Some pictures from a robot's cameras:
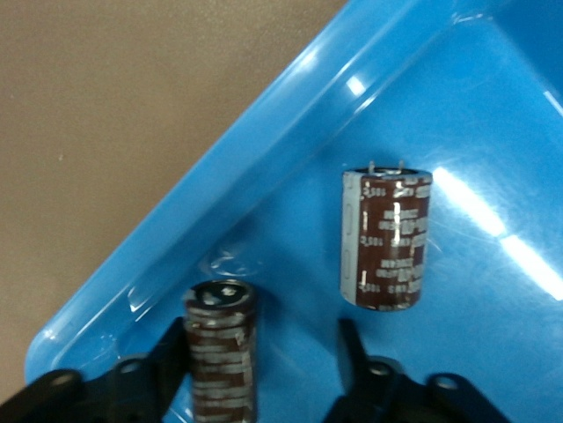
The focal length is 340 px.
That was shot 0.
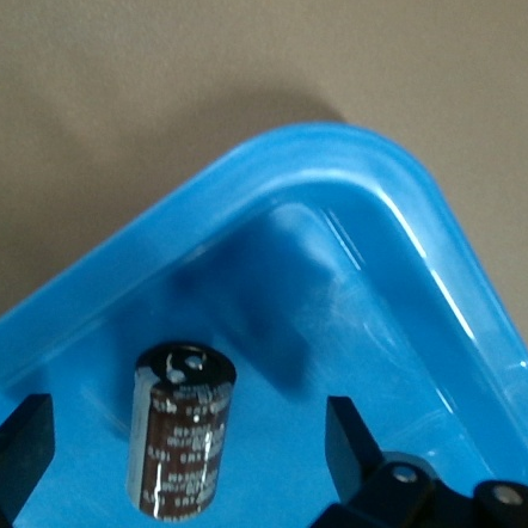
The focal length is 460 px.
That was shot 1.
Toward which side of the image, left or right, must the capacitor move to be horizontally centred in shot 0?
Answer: Left
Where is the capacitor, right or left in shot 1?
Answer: Left
